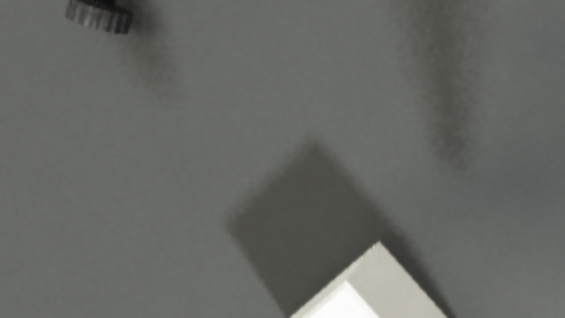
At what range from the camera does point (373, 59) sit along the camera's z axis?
21.8 cm

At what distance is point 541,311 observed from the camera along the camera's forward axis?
0.699 feet

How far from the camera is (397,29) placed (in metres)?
0.214

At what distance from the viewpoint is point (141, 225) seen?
0.828ft

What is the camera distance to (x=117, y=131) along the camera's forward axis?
0.250 meters

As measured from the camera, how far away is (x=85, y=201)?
25.8 cm

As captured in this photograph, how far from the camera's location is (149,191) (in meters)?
0.249
